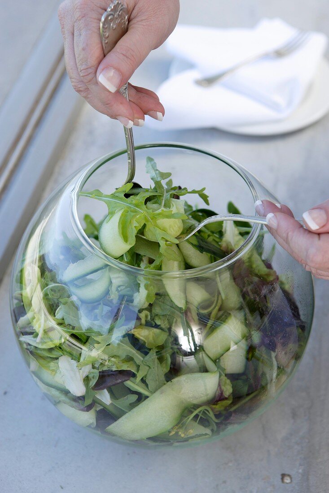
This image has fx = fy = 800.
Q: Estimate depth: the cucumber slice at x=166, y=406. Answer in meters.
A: Looks like 0.636 meters.
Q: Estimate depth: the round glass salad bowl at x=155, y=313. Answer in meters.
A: Looks like 0.624 meters.
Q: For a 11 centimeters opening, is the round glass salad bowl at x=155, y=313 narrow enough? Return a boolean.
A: false
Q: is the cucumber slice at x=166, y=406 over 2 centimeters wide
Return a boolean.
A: true
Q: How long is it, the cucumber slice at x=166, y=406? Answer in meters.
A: About 0.095 meters.
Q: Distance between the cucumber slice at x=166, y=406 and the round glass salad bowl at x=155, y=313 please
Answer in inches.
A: About 3.0 inches apart.
